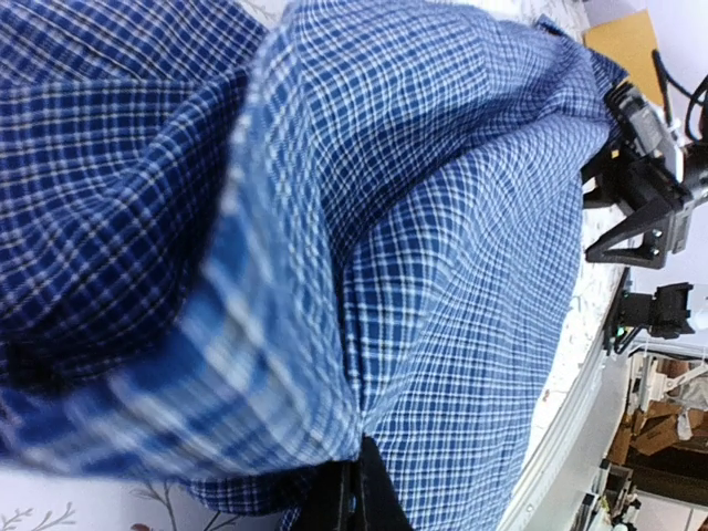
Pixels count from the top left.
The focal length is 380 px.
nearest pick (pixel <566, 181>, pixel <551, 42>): Pixel <566, 181>.
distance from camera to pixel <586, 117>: 22 cm.
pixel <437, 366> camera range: 15 cm.
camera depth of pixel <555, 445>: 40 cm.
